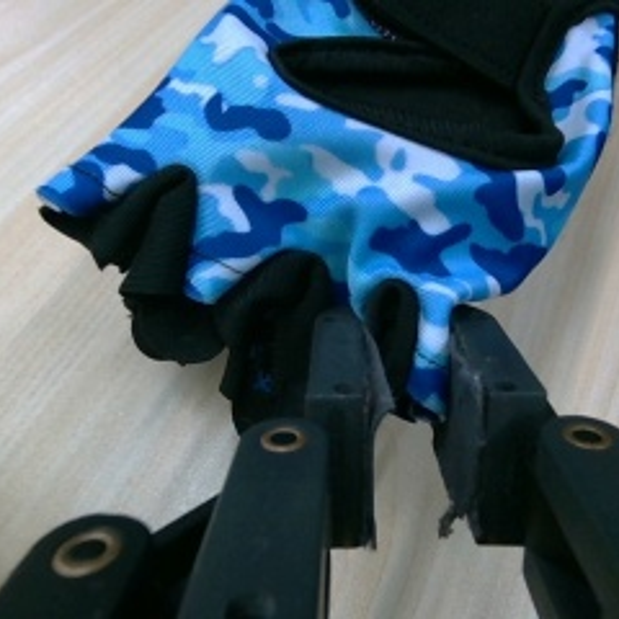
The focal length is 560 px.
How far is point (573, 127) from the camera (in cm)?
9.5
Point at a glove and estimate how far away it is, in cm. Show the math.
Location: (362, 137)
Edges: (45, 208), (571, 208)
Apparent size = 571 − 45 = 526 px
Physical size ≈ 8.6 cm
Distance = focal length × physical size ÷ apparent size = 560 × 8.6 ÷ 526 = 9.2 cm
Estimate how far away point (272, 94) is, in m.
0.085
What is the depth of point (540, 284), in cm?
15.3
